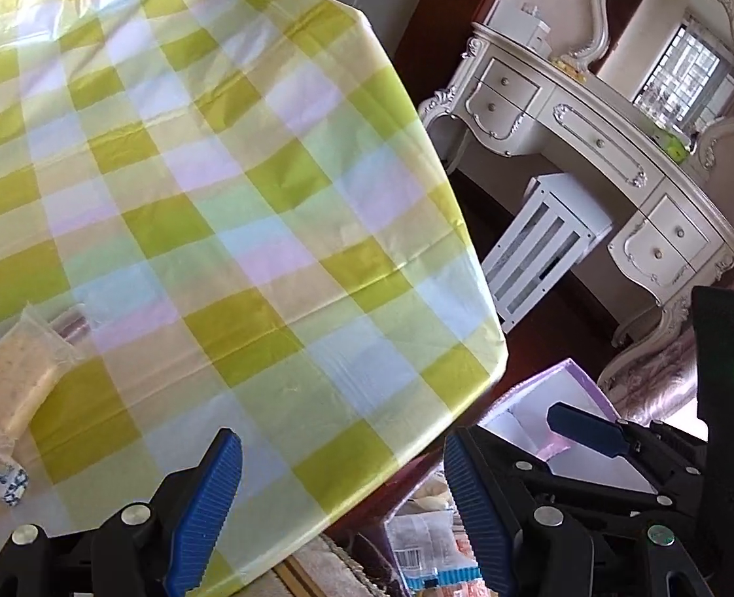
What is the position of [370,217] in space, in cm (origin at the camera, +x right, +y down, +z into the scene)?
(0.3, -6.8, 33.3)

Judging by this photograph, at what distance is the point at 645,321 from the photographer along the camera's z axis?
1.460m

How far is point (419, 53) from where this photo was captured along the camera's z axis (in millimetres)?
1396

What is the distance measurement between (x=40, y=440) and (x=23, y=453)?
0.013 metres

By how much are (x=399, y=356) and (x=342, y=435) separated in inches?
2.98

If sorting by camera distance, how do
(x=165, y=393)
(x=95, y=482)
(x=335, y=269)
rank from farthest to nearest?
(x=335, y=269), (x=165, y=393), (x=95, y=482)

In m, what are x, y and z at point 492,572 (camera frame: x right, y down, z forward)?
(0.029, 0.058, 0.070)

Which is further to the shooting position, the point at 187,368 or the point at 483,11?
the point at 483,11

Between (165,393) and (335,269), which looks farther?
(335,269)

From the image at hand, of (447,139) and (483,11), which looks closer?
(483,11)

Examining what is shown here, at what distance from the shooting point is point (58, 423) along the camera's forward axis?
156mm

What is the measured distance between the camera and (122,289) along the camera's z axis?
223 millimetres

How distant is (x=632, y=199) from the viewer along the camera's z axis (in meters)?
1.045

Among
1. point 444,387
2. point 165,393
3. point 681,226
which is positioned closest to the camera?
point 165,393

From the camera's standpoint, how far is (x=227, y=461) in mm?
101

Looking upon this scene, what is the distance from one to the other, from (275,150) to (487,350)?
24.8 cm

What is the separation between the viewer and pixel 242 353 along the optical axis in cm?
22.9

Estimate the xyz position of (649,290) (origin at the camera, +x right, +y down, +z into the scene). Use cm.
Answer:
(93.3, -4.8, 109.7)

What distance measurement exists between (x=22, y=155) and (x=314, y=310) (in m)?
0.314

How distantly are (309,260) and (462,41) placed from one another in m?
1.406

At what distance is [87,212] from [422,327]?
0.898 feet

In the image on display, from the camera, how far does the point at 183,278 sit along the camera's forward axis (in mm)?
246

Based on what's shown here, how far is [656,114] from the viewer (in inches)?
122.26
